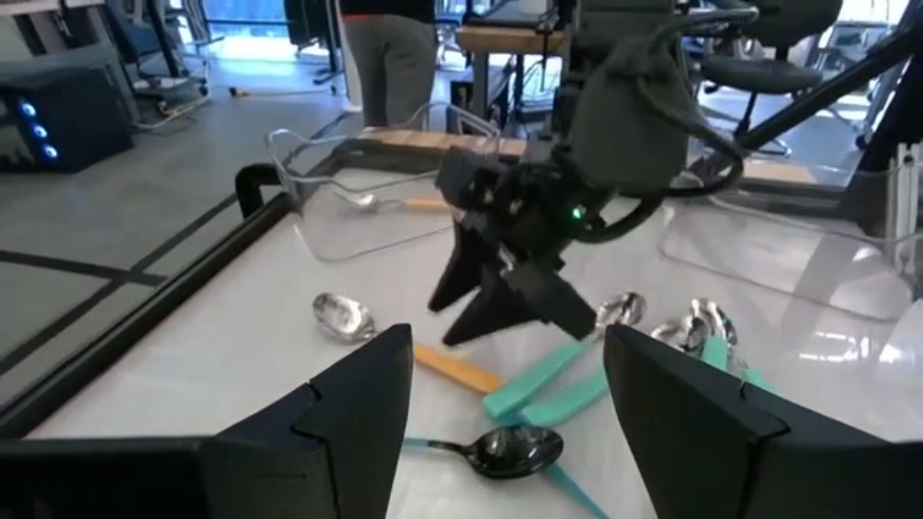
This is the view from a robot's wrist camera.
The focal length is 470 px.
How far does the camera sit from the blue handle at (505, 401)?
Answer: 34.5 centimeters
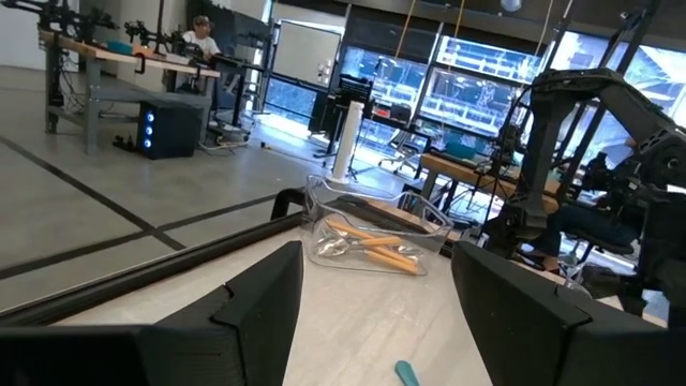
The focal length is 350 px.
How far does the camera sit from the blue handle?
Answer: 40.2 centimeters
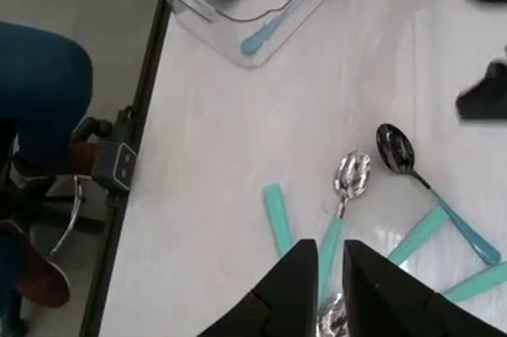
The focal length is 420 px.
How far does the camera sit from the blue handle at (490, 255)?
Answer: 47.6 centimeters
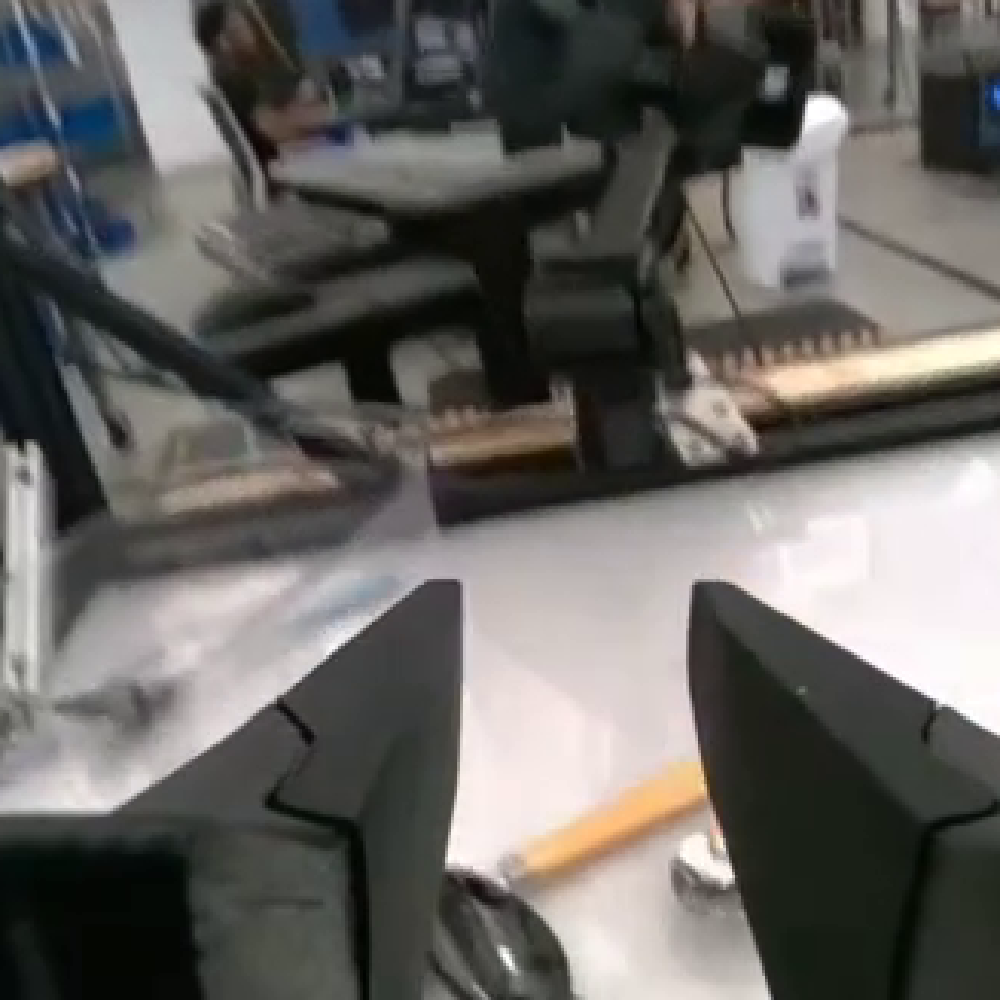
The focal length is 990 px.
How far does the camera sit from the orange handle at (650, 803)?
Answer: 39.0 centimeters
